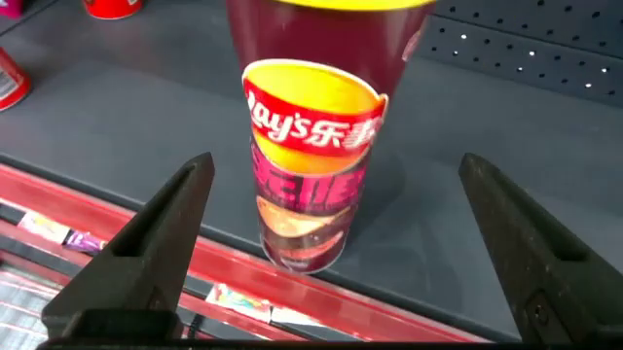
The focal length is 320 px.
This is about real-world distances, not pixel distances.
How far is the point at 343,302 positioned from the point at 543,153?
25.5cm

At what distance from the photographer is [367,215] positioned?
0.859 feet

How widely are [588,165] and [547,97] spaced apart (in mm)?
98

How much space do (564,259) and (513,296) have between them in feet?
0.062

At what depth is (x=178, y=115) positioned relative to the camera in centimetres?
31.1

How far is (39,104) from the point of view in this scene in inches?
12.12

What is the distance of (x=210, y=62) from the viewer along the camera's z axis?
364 millimetres

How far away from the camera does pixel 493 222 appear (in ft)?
0.329

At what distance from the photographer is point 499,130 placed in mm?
332

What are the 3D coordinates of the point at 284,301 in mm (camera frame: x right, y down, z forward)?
(-21, 96, 240)

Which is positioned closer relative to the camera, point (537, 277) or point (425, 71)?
point (537, 277)

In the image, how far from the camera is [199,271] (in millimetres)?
249

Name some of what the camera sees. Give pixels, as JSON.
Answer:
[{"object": "can", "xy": [311, 156]}]

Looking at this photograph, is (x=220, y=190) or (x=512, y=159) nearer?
(x=220, y=190)

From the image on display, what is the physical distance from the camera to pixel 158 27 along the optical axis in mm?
399

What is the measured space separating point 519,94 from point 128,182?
16.34 inches

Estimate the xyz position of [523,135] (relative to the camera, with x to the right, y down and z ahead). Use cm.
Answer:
(21.8, -4.0, 33.1)
